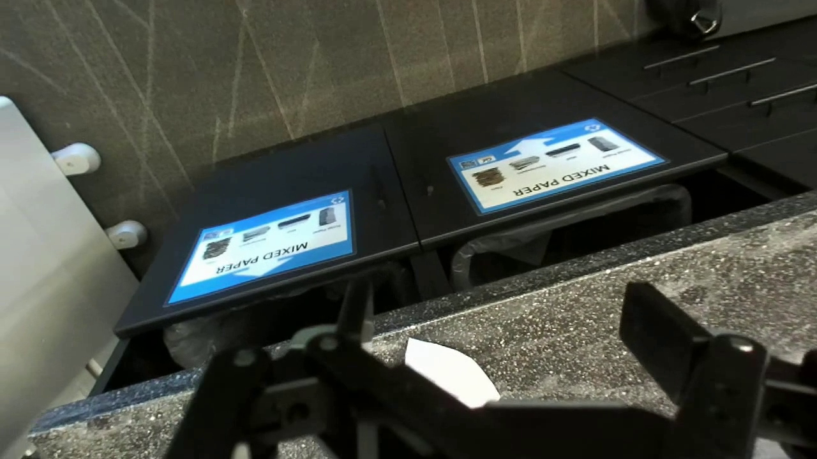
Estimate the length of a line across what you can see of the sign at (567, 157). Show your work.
True size ≈ 26.7 cm
Edges: (464, 186), (629, 140)
Size in the image = √((629 − 464)² + (186 − 140)²) = 171 px
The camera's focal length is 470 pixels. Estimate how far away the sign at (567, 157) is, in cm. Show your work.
Depth = focal length × true size ÷ size in the image = 470 × 26.7 ÷ 171 = 73.4 cm
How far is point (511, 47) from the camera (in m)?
1.18
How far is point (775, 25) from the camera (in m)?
0.96
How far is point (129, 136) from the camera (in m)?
1.19
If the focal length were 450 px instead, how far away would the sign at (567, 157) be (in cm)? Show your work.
Depth = focal length × true size ÷ size in the image = 450 × 26.7 ÷ 171 = 70.3 cm
